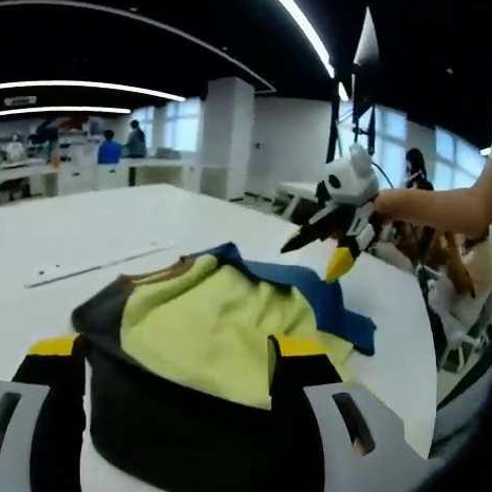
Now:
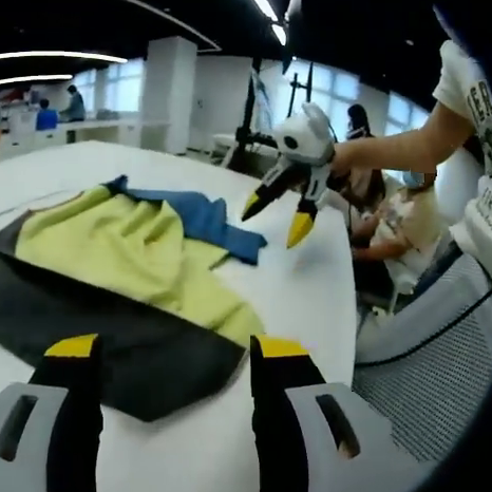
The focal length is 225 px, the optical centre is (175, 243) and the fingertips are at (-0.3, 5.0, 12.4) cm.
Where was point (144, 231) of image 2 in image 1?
[275, 323]
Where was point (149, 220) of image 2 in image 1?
[275, 307]
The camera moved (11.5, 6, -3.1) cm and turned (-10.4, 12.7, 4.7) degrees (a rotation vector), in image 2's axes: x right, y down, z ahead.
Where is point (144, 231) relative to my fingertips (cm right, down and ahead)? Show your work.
In image 1: (275, 323)
Lens distortion: too large to triangulate
Depth by eye ≈ 31.2 cm
Right of the camera = (x - centre x) · depth / focal length = (144 - 175) · 31.2 / 225 = -4.3 cm
Down from the camera = (y - centre y) · depth / focal length = (231 - 243) · 31.2 / 225 = -1.7 cm
Offset = (right, down, depth) - fingertips = (-4.3, -1.7, 31.2) - (-0.3, 5.0, 12.4) = (-4.0, -6.7, 18.8) cm
Is that point where the fingertips would close? no
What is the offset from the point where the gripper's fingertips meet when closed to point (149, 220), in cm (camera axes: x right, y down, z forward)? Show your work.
In image 1: (275, 307)
Lens distortion: too large to triangulate
Depth by eye ≈ 33.6 cm
Right of the camera ≈ -3.9 cm
Down from the camera ≈ -3.6 cm
Offset = (right, down, depth) - fingertips = (-3.9, -3.6, 33.6) - (-0.3, 5.0, 12.4) = (-3.6, -8.6, 21.2) cm
Is that point where the fingertips would close? no
